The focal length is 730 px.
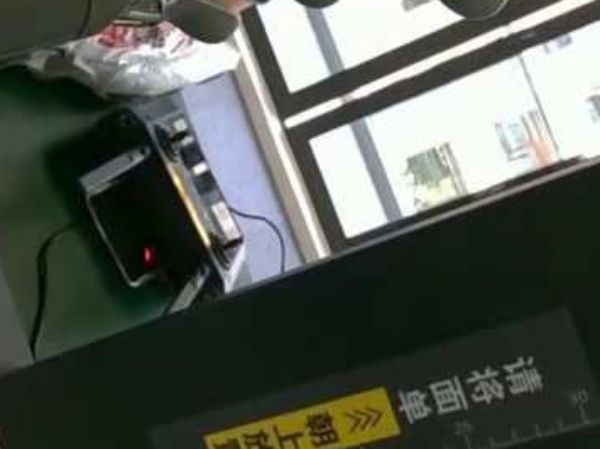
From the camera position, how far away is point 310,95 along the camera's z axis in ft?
12.289

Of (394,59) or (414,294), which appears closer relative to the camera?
(414,294)

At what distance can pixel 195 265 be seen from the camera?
636 mm

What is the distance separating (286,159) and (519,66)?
1235 mm

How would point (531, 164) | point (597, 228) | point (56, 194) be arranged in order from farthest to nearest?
point (531, 164) → point (56, 194) → point (597, 228)

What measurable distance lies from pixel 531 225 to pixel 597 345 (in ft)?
0.181

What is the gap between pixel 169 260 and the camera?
64.2cm

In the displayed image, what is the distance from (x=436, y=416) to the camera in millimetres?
322

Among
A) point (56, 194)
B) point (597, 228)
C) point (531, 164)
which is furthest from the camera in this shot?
point (531, 164)

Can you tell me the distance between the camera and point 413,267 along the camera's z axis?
31.9 cm

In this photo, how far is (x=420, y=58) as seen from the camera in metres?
3.495

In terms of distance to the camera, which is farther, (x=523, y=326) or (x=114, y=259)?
(x=114, y=259)

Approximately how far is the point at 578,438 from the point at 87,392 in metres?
0.239

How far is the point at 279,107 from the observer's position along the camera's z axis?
3815 millimetres

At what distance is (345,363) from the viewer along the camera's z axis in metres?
0.334

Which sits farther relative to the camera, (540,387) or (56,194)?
(56,194)

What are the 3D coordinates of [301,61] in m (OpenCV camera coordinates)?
(0.013, -0.848, 3.742)

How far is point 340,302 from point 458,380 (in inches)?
2.42

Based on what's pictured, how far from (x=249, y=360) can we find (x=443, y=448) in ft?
0.318

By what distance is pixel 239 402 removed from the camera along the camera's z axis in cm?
35.4

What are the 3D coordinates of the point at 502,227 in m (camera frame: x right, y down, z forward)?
(0.086, 0.001, 0.305)

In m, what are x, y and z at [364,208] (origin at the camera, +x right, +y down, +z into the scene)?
(0.333, -0.086, 3.731)

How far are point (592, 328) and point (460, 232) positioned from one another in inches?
2.59
